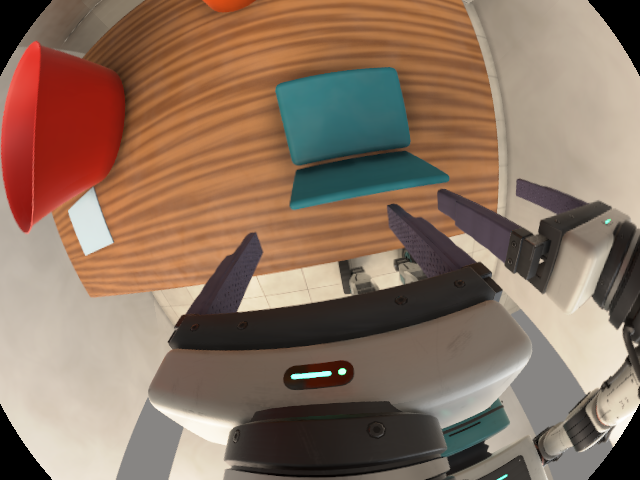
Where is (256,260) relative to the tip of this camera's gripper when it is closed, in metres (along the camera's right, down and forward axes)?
(-0.061, 0.029, -0.016)

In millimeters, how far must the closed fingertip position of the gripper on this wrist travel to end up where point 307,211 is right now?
98

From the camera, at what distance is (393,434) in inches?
1.11

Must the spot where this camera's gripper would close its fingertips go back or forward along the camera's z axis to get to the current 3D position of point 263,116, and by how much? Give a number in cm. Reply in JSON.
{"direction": "forward", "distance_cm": 3.5}

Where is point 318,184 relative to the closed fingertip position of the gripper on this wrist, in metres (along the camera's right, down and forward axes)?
(-0.004, -0.039, -0.019)

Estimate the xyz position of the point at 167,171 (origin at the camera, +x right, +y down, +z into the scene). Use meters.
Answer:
(-0.236, -0.106, 0.266)

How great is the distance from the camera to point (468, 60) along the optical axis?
7.64 inches

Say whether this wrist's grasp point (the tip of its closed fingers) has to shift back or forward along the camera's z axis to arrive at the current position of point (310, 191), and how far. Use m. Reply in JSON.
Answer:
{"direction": "back", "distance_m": 0.029}

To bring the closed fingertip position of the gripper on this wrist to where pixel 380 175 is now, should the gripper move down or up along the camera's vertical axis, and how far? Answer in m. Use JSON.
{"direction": "up", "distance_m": 0.046}

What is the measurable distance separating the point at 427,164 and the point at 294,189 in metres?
0.132

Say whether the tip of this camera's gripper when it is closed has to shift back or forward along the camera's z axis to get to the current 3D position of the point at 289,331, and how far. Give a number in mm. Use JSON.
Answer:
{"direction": "back", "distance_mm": 140}

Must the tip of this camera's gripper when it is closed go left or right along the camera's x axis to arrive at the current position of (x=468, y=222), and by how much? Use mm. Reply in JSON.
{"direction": "right", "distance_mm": 123}

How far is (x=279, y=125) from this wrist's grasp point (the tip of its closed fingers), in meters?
0.153

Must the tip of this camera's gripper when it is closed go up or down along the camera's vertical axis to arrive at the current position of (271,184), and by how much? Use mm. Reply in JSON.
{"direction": "up", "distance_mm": 65}

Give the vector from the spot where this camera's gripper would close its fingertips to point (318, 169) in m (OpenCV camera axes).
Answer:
(-0.004, -0.067, 0.021)

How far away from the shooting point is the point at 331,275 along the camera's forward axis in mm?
1325

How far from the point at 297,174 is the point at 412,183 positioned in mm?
124

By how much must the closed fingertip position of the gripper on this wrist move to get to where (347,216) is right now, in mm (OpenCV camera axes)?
(36, -23, 95)

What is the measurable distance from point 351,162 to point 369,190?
0.260ft

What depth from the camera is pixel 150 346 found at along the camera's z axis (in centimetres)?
120.8
